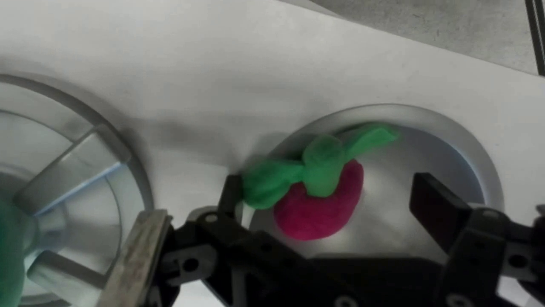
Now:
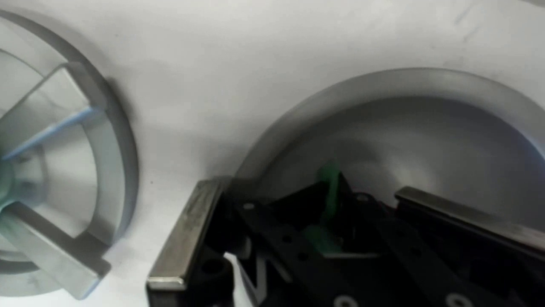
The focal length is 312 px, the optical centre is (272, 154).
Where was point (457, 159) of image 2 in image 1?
[408, 166]
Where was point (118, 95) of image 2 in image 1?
[131, 143]
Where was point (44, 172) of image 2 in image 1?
[66, 219]
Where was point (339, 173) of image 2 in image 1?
moved
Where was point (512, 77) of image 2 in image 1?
[442, 105]
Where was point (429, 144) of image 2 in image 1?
[387, 156]
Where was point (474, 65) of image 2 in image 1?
[416, 98]
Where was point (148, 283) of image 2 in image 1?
on the gripper
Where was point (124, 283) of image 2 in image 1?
hidden
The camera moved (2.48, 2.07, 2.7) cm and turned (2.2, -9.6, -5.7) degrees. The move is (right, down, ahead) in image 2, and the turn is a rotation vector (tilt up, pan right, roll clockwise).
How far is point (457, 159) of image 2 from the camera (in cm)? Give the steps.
In image 1: (408, 166)
Lens distortion: small
Without the rotation = (408, 166) rotated by (-2.2, 9.6, 5.7) degrees = (474, 197)
Parallax in y = 197 - 159 = 38 px
Pixels from centre = 197 - 154 = 43 px
Depth = (focal length · move down - pixels from centre · move ahead) / parallax = (312 · 2.07 - 43 · 2.7) / 38 = (645.84 - 116.1) / 38 = 529.74 / 38 = 13.9 cm
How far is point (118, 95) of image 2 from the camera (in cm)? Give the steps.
In image 1: (131, 143)
Lens distortion: small
Without the rotation = (131, 143) rotated by (-2.2, 9.6, 5.7) degrees = (191, 145)
Parallax in x = 191 - 118 = 73 px
Pixels from centre = 191 - 272 = -81 px
Depth = (focal length · move right - pixels from centre · move ahead) / parallax = (312 · 2.48 - (-81) · 2.7) / 73 = (773.76 - (-218.7)) / 73 = 992.46 / 73 = 13.6 cm
